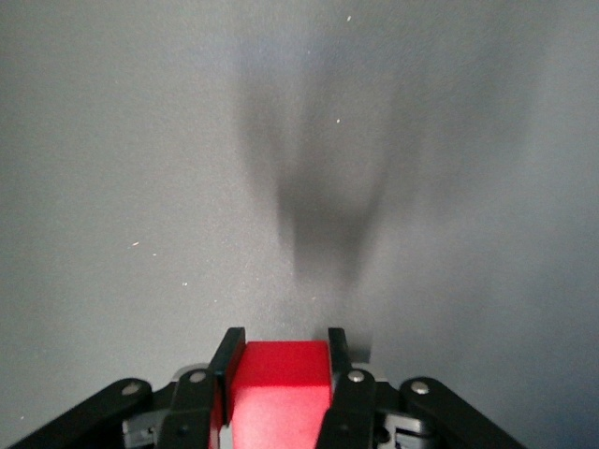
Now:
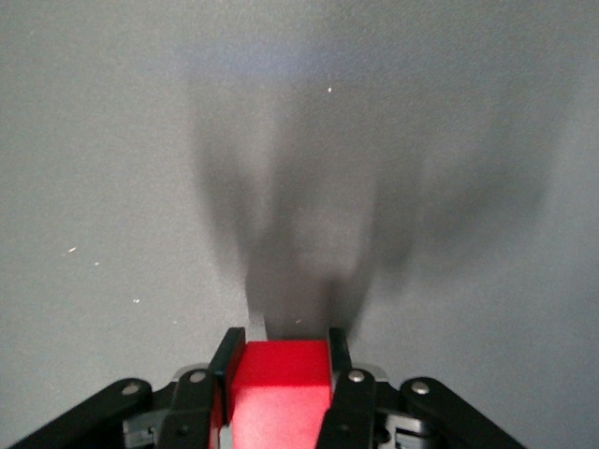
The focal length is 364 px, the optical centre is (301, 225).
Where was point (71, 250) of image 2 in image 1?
[135, 244]
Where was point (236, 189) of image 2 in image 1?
[266, 192]
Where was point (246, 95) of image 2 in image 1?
[274, 122]
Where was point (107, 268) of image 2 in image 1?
[163, 258]
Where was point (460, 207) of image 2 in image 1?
[438, 201]
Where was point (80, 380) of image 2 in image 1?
[137, 352]
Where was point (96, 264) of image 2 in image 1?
[154, 255]
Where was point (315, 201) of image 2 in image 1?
[328, 200]
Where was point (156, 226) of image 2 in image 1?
[203, 223]
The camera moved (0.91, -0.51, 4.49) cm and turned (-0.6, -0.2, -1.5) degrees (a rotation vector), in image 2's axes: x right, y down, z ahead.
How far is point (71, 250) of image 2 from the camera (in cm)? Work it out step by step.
In image 1: (135, 244)
Lens distortion: small
Corrected for the turn = (135, 244) rotated by (0.6, 0.2, 1.5) degrees = (136, 236)
Disparity in x = 136 − 71 = 65 px
Pixels from centre = 136 − 301 = -165 px
Depth = (focal length × move right − pixels from centre × move ahead) ÷ disparity = (364 × 0.91 − (-165) × 4.49) ÷ 65 = (331.24 − (-740.85)) ÷ 65 = 1072.09 ÷ 65 = 16.5 cm
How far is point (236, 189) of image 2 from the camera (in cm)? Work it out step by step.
In image 1: (266, 192)
Lens distortion: small
Corrected for the turn = (266, 192) rotated by (0.6, 0.2, 1.5) degrees = (268, 187)
Disparity in x = 268 − 236 = 32 px
Pixels from centre = 268 − 301 = -33 px
Depth = (focal length × move right − pixels from centre × move ahead) ÷ disparity = (364 × 0.91 − (-33) × 4.49) ÷ 32 = (331.24 − (-148.17)) ÷ 32 = 479.41 ÷ 32 = 15.0 cm
